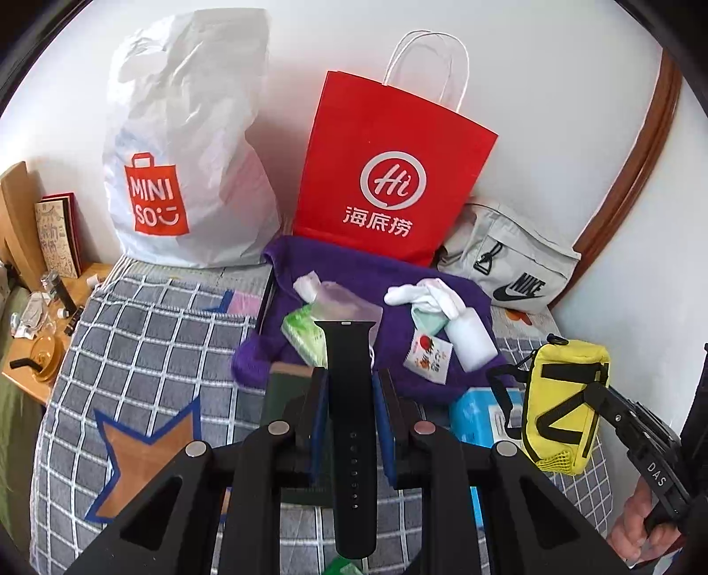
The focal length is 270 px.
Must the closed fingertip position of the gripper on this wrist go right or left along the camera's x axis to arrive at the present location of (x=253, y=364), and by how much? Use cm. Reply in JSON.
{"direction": "left", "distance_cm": 9.1}

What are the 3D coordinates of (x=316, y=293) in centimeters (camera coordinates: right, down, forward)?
(-4.2, -1.7, 34.1)

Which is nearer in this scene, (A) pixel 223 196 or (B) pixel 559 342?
(B) pixel 559 342

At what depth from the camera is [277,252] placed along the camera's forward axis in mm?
341

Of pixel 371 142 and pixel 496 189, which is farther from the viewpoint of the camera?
pixel 496 189

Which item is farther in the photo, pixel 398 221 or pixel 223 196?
pixel 398 221

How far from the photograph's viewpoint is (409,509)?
0.220 meters

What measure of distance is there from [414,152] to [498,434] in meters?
0.338

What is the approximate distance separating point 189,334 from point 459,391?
0.321m

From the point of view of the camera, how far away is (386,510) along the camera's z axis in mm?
215

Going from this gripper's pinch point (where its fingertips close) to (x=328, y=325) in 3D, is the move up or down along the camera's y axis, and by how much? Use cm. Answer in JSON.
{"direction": "up", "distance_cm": 2.5}

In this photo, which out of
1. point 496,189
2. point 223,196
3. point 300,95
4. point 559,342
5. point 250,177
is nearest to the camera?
point 559,342

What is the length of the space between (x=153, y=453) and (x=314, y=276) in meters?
0.299

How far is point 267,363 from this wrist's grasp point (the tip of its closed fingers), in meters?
0.144

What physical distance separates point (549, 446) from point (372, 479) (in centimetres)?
14.2

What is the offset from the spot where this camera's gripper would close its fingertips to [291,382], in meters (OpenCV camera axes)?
(-0.049, 0.028, 0.089)

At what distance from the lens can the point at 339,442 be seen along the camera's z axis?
0.361 ft

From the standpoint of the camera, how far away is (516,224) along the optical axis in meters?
0.380

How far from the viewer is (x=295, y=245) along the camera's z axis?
1.232 feet

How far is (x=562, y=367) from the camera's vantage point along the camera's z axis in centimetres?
15.4

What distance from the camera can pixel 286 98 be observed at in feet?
1.018

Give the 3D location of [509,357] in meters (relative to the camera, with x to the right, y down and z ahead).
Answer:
(0.269, 0.085, 0.399)

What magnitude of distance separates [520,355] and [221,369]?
1.527 ft

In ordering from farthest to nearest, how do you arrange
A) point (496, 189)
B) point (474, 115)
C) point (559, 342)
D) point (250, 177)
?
point (496, 189), point (474, 115), point (250, 177), point (559, 342)

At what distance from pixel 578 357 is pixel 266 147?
0.474 metres

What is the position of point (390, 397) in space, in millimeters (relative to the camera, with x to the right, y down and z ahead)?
(15, 34, 99)

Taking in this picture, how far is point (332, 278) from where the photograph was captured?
0.386 metres
